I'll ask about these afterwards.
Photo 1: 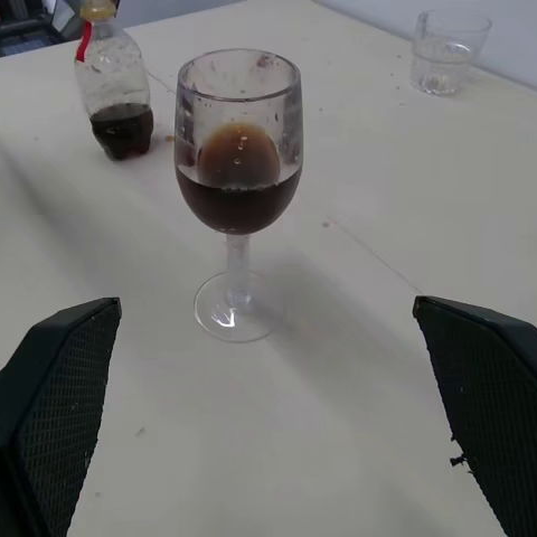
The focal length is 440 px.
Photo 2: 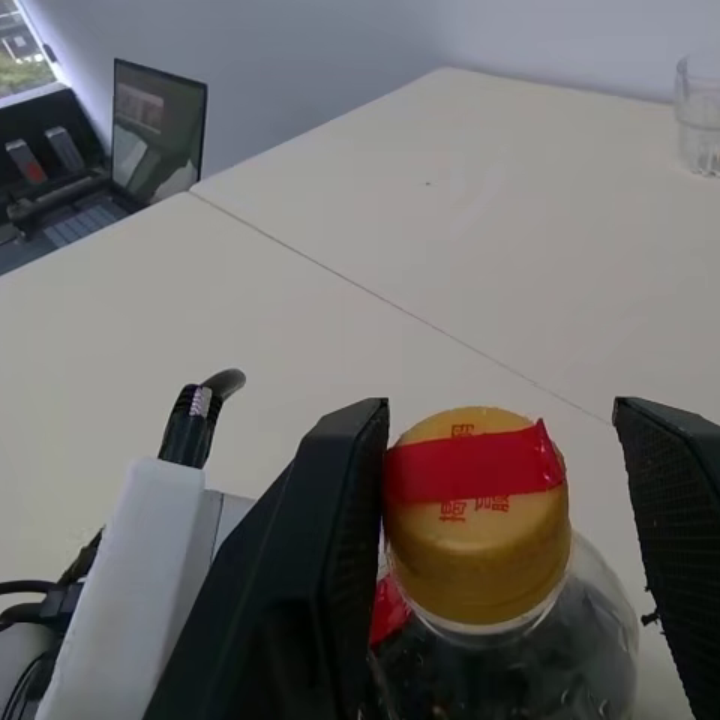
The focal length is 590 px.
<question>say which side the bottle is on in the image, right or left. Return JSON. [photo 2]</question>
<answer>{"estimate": "right"}</answer>
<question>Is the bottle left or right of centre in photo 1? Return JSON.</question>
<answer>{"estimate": "left"}</answer>
